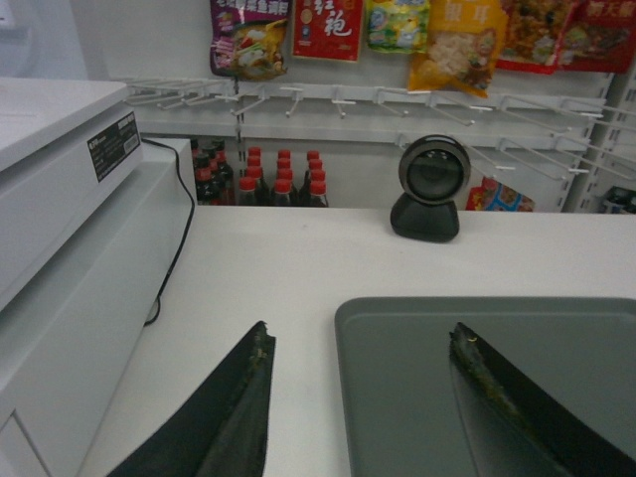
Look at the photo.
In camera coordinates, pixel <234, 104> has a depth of 1.03 meters.
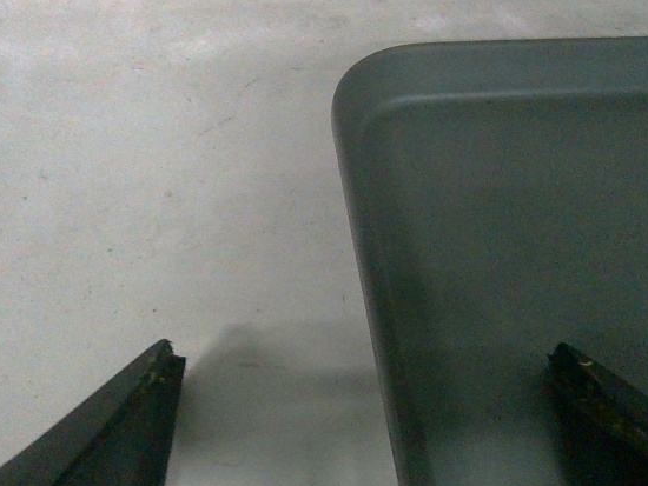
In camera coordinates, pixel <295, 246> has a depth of 0.13 meters.
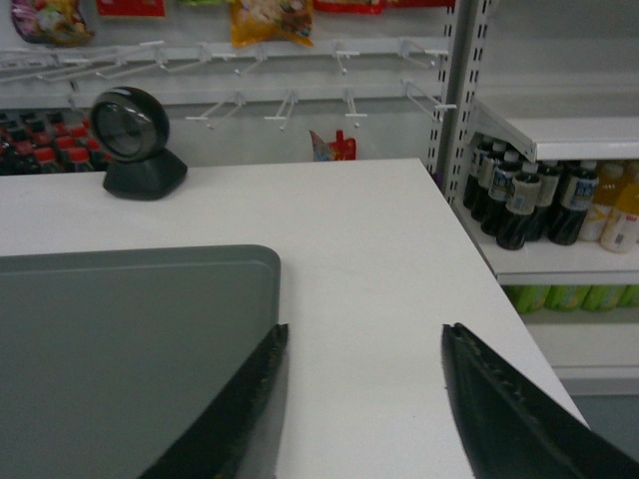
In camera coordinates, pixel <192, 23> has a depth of 0.93 meters.
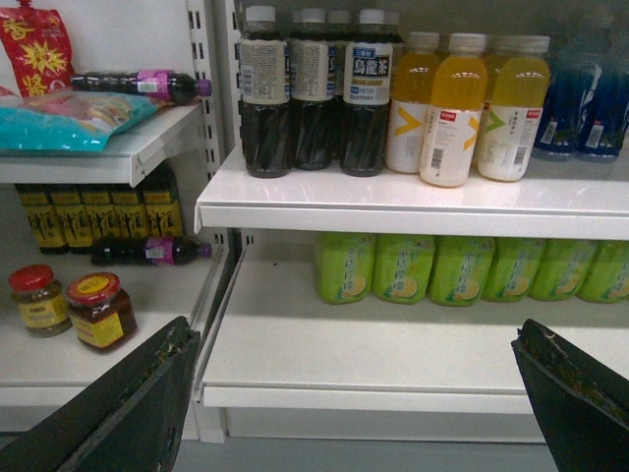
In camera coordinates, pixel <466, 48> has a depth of 0.47 meters.
